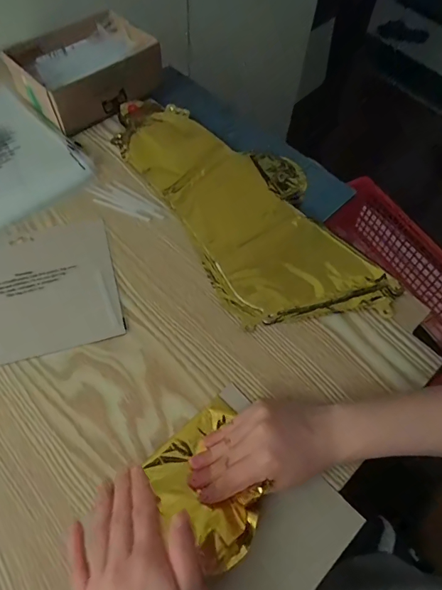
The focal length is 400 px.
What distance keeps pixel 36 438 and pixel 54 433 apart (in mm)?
16

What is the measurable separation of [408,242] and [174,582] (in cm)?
84.7

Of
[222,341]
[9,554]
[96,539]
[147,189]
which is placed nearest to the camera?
[96,539]

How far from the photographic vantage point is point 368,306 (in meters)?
0.449

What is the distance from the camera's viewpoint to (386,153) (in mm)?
866

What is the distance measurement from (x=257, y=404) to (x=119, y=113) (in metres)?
0.470

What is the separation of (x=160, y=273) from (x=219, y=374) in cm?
13.9

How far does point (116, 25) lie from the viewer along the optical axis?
62.0cm

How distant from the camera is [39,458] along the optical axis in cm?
36.2

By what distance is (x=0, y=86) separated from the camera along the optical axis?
603 millimetres

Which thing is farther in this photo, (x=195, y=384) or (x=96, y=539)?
(x=195, y=384)

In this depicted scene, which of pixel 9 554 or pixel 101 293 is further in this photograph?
pixel 101 293

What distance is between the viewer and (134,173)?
54.6 centimetres

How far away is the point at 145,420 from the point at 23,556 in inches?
5.47

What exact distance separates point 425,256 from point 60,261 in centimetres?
76.5

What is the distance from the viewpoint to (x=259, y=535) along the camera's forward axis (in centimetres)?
32.1

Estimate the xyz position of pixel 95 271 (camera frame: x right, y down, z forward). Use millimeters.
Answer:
(-143, -26, 459)

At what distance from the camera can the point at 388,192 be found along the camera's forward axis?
2.992 feet

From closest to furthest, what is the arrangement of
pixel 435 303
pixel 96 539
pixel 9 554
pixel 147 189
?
pixel 96 539
pixel 9 554
pixel 147 189
pixel 435 303

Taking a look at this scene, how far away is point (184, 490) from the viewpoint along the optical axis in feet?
1.140

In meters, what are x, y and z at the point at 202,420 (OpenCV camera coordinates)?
(-0.018, 0.118, 0.380)

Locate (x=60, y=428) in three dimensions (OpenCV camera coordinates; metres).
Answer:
(-0.150, 0.125, 0.376)
